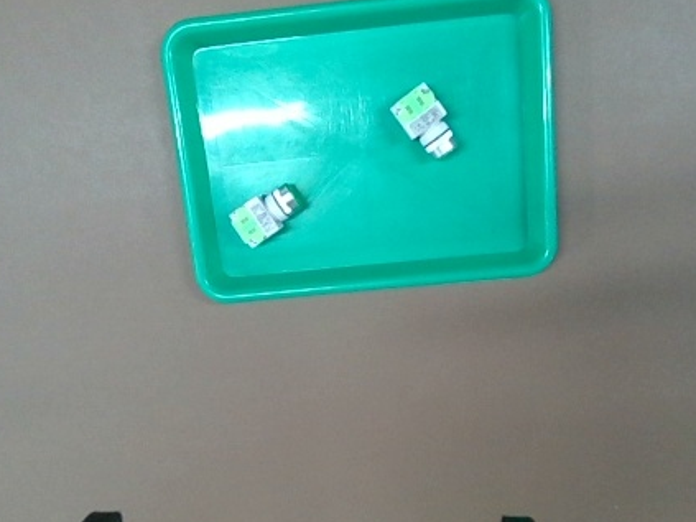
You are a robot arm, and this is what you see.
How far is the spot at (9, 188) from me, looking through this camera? 24.4 inches
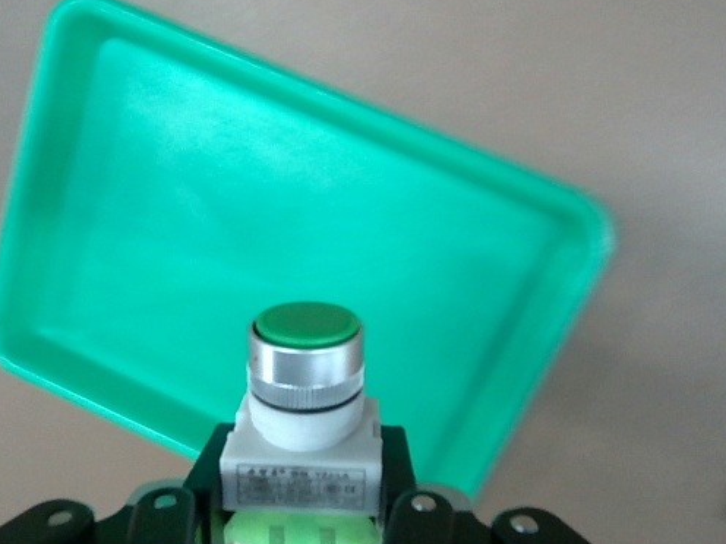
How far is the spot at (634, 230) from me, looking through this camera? 12.7 inches
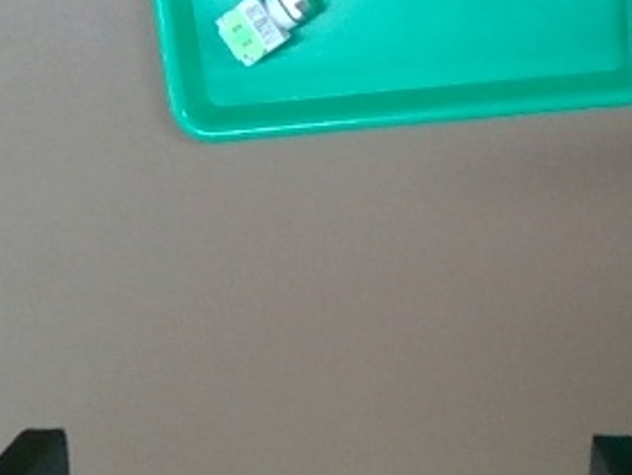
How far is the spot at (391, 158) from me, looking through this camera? 24.7 inches
